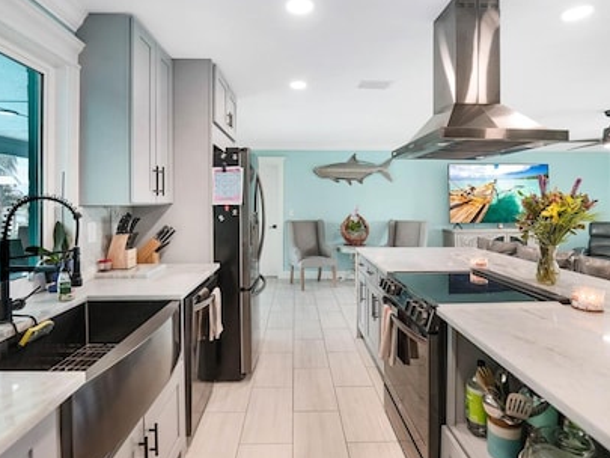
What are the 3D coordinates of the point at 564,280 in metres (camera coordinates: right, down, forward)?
(1.48, 0.29, 2.16)

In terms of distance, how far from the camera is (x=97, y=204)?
223cm

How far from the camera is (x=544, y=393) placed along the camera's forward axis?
0.94 meters

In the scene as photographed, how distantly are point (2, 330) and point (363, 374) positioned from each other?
243 cm

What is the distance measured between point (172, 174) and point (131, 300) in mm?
1214

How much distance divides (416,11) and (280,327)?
3.27 metres

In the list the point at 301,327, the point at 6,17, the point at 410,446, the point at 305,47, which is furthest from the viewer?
the point at 301,327

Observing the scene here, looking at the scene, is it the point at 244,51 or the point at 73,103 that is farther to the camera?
the point at 244,51

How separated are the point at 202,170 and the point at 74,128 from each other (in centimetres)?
88

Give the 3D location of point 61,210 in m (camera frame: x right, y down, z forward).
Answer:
(-1.36, -0.11, 2.10)

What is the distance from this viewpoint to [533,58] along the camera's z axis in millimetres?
2790

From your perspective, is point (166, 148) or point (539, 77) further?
point (539, 77)

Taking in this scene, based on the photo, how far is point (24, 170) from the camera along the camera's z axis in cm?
197

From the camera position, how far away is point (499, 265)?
8.80 feet

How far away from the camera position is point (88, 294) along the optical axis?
1.89 m

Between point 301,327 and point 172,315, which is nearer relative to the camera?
point 172,315

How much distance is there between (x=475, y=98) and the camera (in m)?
2.16

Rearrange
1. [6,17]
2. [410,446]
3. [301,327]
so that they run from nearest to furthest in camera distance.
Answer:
[6,17], [410,446], [301,327]

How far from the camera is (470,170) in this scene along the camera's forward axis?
6.91 m

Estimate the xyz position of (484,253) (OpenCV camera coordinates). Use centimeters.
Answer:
(161, 22, 339)

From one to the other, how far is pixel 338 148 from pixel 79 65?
16.9 feet

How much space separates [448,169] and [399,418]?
5.65m

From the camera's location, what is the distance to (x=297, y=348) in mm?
3605
